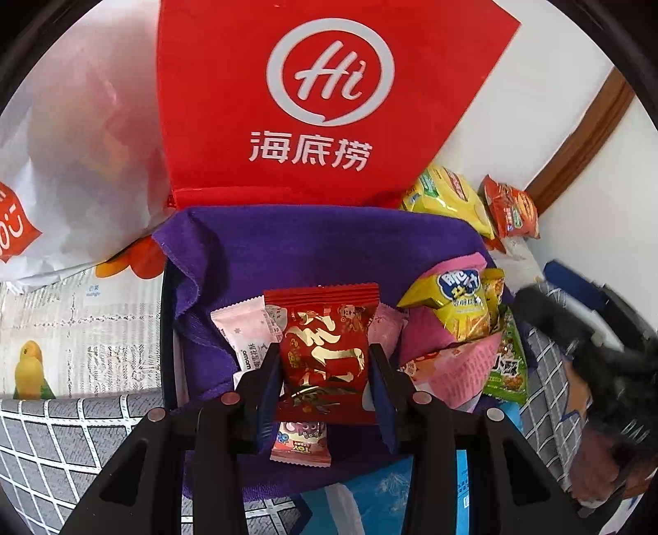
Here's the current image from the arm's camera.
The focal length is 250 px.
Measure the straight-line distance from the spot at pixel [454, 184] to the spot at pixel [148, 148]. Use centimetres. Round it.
37 cm

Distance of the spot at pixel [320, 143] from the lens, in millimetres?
169 mm

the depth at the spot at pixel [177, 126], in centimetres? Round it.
12 cm

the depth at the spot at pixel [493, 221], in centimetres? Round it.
40 cm

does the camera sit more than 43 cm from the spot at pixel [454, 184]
No

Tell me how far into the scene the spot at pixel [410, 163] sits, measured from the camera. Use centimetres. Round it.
20 cm

